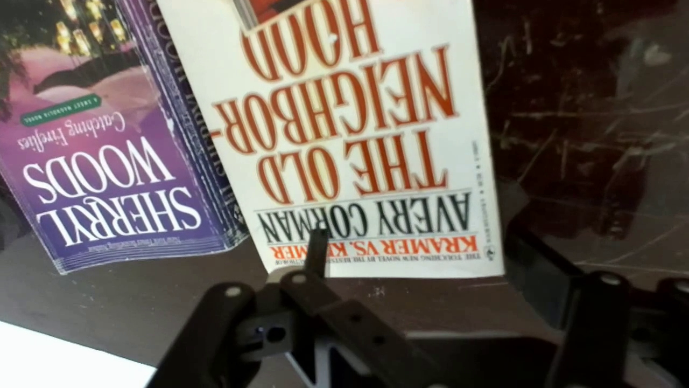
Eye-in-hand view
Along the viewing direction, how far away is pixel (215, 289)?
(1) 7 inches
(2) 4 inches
(2)
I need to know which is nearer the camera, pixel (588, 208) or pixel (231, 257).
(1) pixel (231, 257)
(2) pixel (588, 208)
(2)
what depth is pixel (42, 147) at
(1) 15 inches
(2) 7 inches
(2)
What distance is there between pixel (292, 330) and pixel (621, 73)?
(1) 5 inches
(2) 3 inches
(1)
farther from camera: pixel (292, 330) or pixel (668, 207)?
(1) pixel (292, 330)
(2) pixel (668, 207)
(2)
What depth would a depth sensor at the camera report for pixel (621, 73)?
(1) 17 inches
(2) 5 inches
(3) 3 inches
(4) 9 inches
(2)
